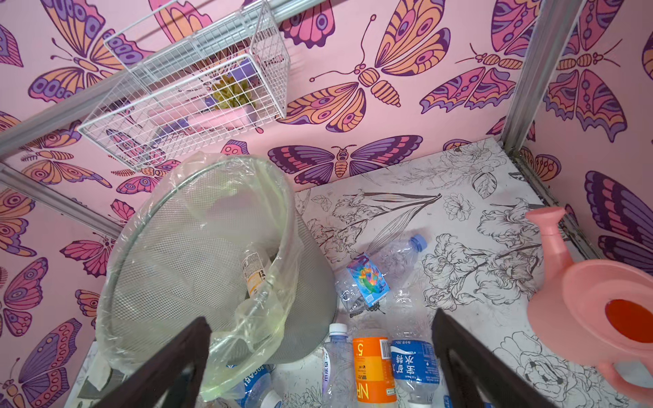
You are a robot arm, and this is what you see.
Operator: how far do the fingers have to go forward to get to the pink watering can @ (583, 301)
Answer in inches.
Robot: 4.9
Operator: is the gripper right of the pink watering can @ (583, 301)
Write 1 for yes and 0 for no.
Robot: 0
